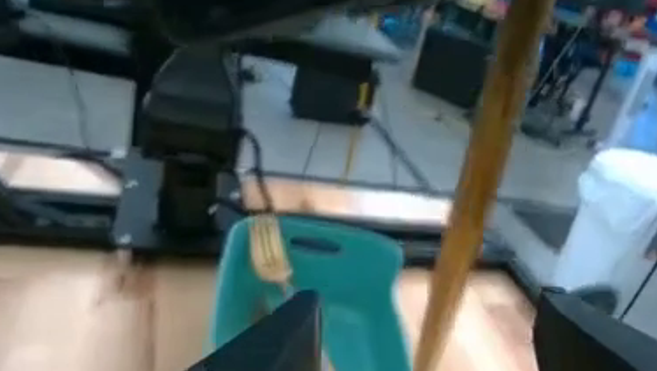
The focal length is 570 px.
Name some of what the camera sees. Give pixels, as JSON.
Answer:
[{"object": "gold handle", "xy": [482, 157]}]

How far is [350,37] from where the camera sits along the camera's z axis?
1023 millimetres

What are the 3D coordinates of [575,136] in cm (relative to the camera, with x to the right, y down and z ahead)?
(206.3, -41.1, 459.9)

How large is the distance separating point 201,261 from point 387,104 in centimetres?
394.0

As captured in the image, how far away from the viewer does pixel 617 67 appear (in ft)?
15.59

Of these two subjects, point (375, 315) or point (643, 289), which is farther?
point (643, 289)

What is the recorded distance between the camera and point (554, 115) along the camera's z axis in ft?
15.73

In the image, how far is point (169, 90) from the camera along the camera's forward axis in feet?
1.58

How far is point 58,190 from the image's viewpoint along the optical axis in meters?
0.59

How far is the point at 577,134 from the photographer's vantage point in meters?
4.59

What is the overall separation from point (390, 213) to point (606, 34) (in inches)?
170.20

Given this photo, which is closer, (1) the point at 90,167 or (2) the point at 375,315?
(2) the point at 375,315

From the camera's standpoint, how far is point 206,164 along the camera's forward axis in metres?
0.52

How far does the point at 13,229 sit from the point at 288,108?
10.668 feet

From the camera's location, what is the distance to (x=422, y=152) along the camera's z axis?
3.60 meters

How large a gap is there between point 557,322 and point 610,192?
2320mm

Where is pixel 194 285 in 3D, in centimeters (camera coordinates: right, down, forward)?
(-11.7, 8.9, 51.1)

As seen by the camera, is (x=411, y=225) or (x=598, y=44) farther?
(x=598, y=44)
